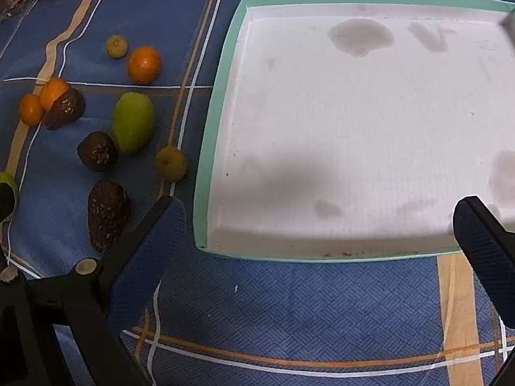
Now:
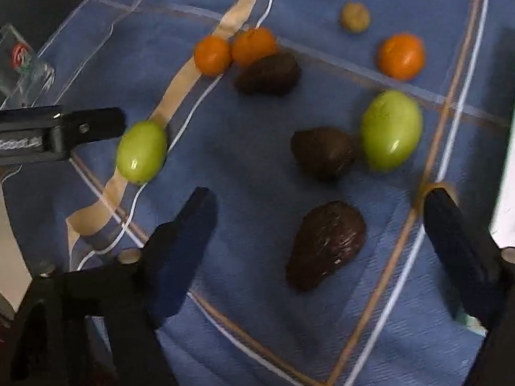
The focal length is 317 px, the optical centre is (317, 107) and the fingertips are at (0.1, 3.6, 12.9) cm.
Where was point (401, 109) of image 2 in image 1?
[131, 103]
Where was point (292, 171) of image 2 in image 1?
[85, 172]
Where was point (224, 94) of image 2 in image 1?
[43, 134]
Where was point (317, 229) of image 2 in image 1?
[92, 202]
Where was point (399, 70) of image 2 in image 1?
[141, 75]
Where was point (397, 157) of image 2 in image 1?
[136, 138]
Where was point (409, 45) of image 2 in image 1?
[143, 54]
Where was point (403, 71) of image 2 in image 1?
[144, 74]
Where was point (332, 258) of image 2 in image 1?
[105, 221]
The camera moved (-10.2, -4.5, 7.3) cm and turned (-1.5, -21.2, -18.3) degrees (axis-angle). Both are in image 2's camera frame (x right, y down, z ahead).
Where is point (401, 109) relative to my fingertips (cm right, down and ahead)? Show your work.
In image 1: (131, 103)
Lens distortion: too large to triangulate
Depth by eye ≈ 18.9 cm
Right of the camera = (x - centre x) · depth / focal length = (401 - 317) · 18.9 / 317 = 5.0 cm
Down from the camera = (y - centre y) · depth / focal length = (109 - 107) · 18.9 / 317 = 0.1 cm
Offset = (right, down, depth) - fingertips = (5.0, 0.1, 18.9) - (0.1, 3.6, 12.9) = (4.9, -3.5, 6.0) cm
Between the fingers? no
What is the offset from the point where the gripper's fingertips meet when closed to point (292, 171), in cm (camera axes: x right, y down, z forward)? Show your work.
In image 1: (85, 172)
Lens distortion: too large to triangulate
Depth by eye ≈ 21.3 cm
Right of the camera = (x - centre x) · depth / focal length = (292 - 317) · 21.3 / 317 = -1.7 cm
Down from the camera = (y - centre y) · depth / focal length = (171 - 107) · 21.3 / 317 = 4.3 cm
Offset = (right, down, depth) - fingertips = (-1.7, 4.3, 21.3) - (0.1, 3.6, 12.9) = (-1.8, 0.7, 8.4) cm
Between the fingers? no
